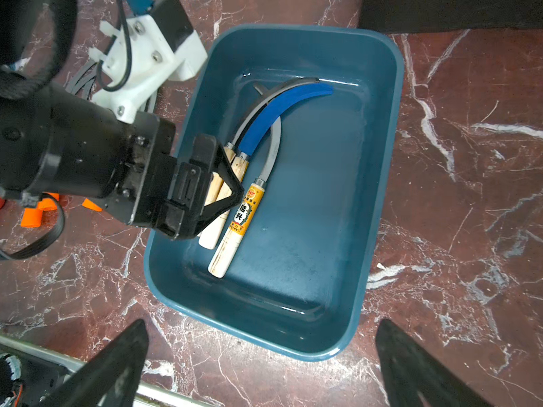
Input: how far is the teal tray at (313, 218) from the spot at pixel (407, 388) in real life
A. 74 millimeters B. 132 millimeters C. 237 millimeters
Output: C
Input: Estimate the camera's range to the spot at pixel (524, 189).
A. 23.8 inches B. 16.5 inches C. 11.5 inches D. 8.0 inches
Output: C
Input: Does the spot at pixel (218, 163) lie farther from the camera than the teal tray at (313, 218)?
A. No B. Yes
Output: A
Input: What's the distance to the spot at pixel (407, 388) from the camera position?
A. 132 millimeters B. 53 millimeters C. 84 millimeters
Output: C
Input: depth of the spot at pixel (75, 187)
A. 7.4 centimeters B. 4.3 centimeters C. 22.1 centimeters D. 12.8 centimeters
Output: D
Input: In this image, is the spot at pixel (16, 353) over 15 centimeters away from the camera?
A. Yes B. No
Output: A
